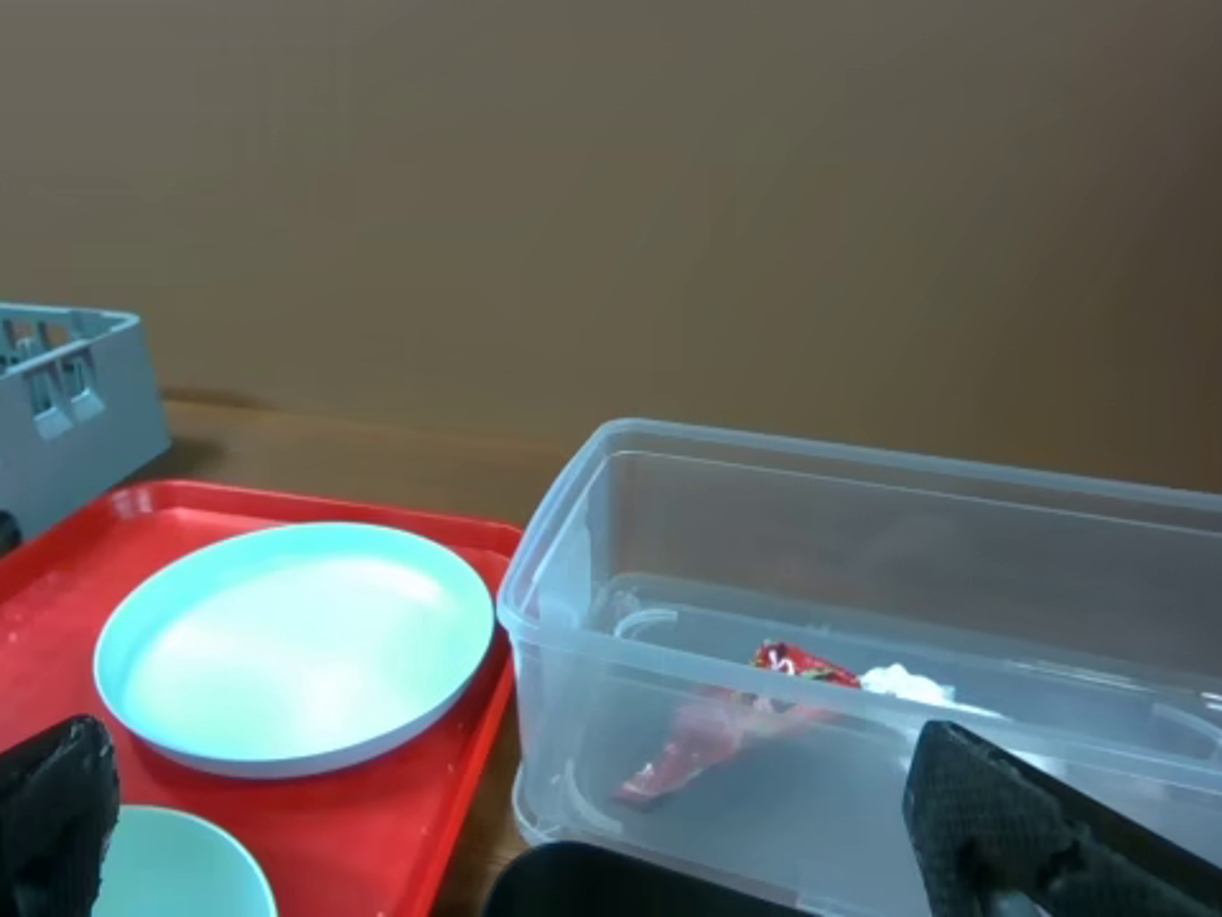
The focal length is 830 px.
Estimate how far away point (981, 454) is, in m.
0.559
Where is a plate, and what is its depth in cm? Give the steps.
Position in the image: (296, 645)
Endpoints: (98, 649), (487, 649)
Span in the image = 487 - 98 = 389 px
Actual span ~ 17.7 cm
Distance = focal length * actual span / span in the image = 830 * 17.7 / 389 = 37.8 cm
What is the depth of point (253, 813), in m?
0.314
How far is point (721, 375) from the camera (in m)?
0.587
